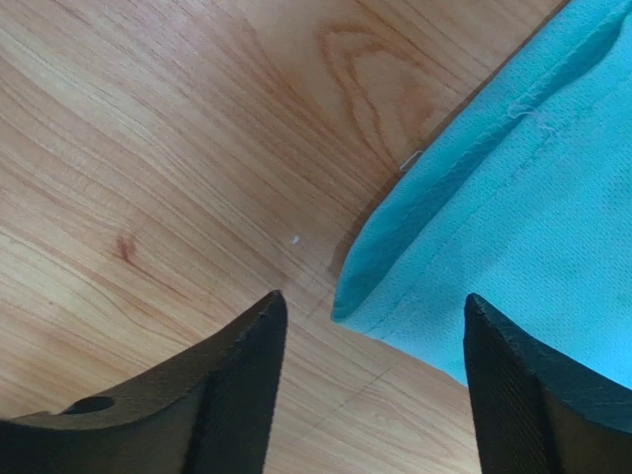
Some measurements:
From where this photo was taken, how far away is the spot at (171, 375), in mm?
Around 92 mm
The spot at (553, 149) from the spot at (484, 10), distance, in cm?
Around 4.0 cm
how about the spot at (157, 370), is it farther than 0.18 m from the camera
Nope
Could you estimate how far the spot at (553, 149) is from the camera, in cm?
Around 13.3 cm
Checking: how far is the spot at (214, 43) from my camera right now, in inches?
Around 4.9 in
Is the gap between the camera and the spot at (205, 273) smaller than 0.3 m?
Yep
